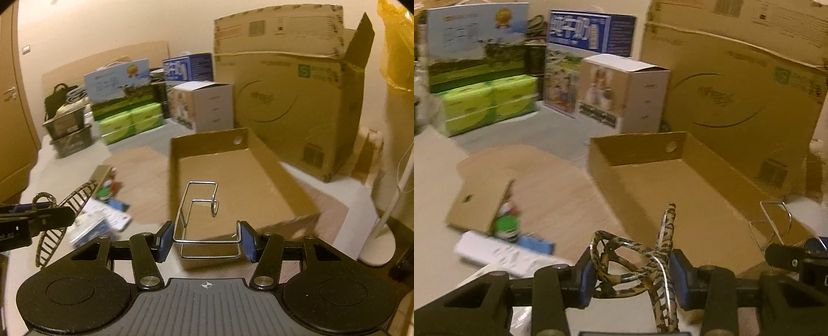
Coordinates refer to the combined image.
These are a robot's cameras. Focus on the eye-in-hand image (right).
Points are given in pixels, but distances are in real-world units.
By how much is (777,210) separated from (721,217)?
96 millimetres

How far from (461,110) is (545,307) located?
24.65 inches

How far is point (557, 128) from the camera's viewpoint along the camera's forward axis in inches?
26.45

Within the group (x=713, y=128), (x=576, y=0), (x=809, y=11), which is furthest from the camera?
(x=576, y=0)

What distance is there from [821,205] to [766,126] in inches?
9.43

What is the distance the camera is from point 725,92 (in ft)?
1.69

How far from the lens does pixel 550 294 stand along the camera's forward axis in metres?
0.08

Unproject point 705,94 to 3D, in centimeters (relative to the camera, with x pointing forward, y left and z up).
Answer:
(54.3, -16.7, 14.8)

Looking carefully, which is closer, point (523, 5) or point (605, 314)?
point (605, 314)

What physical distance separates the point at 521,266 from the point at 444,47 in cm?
53.2

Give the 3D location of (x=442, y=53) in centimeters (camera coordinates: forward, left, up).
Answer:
(52.8, 40.8, 26.6)

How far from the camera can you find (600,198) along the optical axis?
461 millimetres

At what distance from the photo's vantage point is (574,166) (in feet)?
1.75

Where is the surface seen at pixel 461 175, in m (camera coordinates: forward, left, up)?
(0.462, 0.288, -0.009)

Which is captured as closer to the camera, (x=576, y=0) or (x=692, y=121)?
(x=692, y=121)

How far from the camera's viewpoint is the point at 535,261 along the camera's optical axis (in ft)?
1.04

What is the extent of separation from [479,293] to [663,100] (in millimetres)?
570

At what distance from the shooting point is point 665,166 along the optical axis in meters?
0.57

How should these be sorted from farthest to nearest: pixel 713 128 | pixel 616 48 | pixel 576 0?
pixel 576 0 → pixel 616 48 → pixel 713 128

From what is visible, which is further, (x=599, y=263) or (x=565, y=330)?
(x=599, y=263)

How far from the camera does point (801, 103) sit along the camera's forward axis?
16.82 inches

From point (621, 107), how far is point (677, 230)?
244mm

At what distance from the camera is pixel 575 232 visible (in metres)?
0.39
